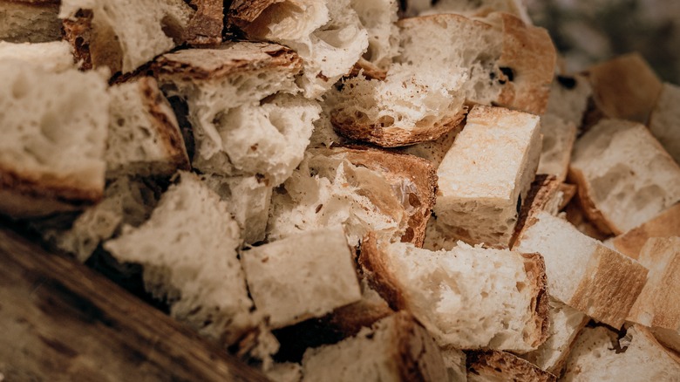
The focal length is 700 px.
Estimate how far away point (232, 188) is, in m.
0.17
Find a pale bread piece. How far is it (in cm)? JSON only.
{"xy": [464, 293], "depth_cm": 17.1}
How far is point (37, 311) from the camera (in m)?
0.14
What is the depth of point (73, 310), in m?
0.14
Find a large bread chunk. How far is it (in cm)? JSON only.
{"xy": [499, 177], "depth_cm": 19.3}
